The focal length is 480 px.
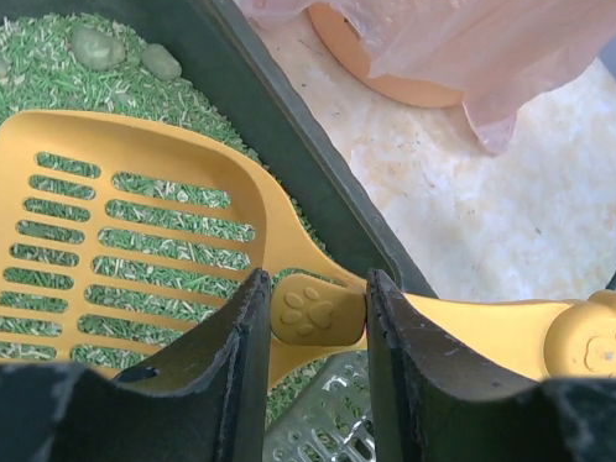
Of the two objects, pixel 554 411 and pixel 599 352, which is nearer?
pixel 554 411

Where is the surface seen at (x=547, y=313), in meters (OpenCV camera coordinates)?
(0.079, 0.027, 0.157)

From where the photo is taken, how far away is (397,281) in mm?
256

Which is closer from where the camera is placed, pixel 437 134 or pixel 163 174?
pixel 163 174

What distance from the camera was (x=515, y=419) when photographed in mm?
41

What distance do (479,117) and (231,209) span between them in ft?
0.940

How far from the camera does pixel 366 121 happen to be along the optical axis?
39.3cm

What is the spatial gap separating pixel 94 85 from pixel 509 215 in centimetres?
34.4

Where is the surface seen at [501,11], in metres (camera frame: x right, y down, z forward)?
(0.103, -0.117, 0.251)

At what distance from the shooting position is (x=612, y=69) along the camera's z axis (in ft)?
2.027

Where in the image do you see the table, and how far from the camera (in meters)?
[473, 208], 0.411 meters

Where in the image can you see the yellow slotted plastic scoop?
[126,247]

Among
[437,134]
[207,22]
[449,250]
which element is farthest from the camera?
[437,134]

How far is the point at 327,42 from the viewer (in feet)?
1.280

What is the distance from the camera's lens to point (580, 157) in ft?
1.632

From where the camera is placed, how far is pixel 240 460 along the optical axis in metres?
0.083

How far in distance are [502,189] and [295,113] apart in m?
0.261

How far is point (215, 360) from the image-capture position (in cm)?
8.2

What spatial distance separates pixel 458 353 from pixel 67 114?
0.482 ft
